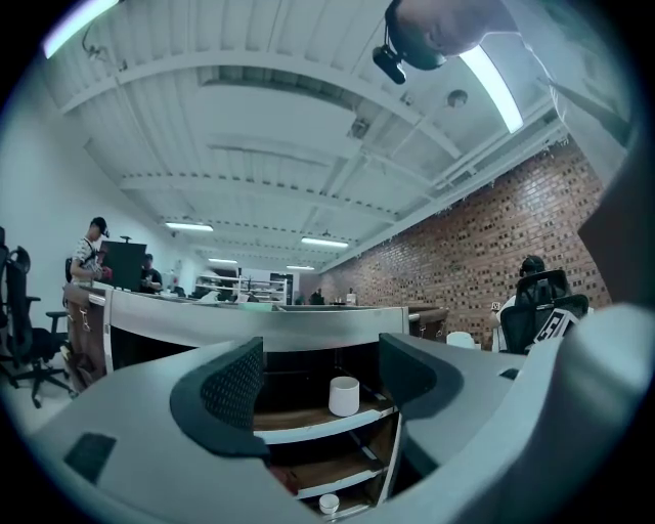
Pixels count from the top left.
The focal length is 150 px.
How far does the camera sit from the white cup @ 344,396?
32 cm

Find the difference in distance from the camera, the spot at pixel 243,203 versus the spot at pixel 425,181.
102 cm

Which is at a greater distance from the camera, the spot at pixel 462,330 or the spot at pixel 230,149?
The spot at pixel 462,330

